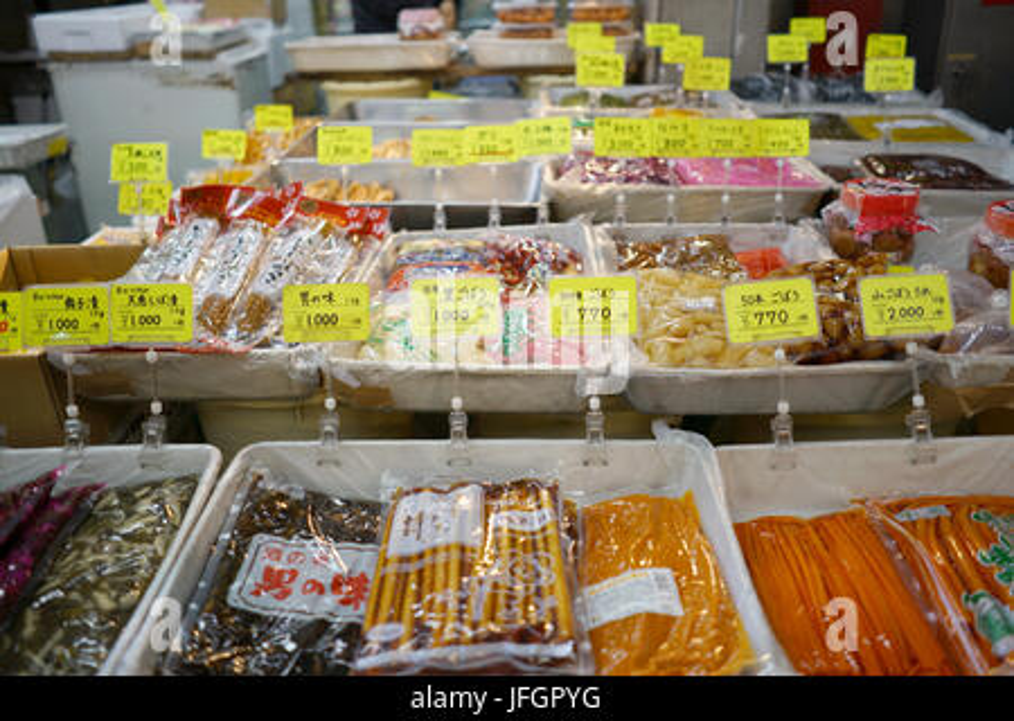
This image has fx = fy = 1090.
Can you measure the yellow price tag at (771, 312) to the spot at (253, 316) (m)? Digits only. 0.68
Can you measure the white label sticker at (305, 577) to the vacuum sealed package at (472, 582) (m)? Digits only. 0.18
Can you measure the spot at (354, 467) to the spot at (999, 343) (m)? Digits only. 0.79
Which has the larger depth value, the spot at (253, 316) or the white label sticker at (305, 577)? spot at (253, 316)
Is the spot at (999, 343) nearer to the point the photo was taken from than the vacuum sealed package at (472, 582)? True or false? False.
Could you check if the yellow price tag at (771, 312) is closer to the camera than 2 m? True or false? True.
